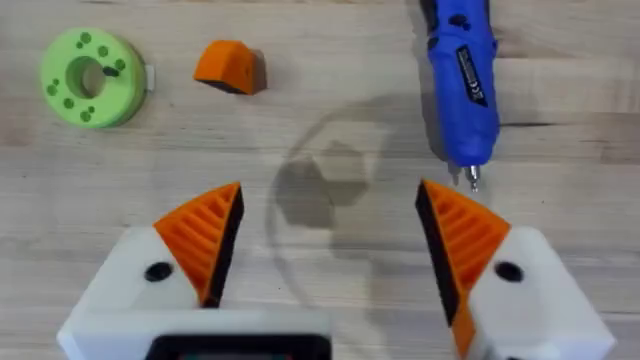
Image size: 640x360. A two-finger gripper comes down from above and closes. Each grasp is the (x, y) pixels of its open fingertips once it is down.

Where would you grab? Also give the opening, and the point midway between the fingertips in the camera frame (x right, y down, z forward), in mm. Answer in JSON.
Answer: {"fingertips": [[206, 26], [235, 105]], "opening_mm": 63, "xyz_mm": [-79, -83, 280]}

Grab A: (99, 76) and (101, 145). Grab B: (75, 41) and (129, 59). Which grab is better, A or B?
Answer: A

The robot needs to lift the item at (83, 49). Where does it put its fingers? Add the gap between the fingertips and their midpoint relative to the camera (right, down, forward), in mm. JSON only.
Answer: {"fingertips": [[98, 78], [107, 21]], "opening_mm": 53, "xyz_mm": [-204, -114, 336]}

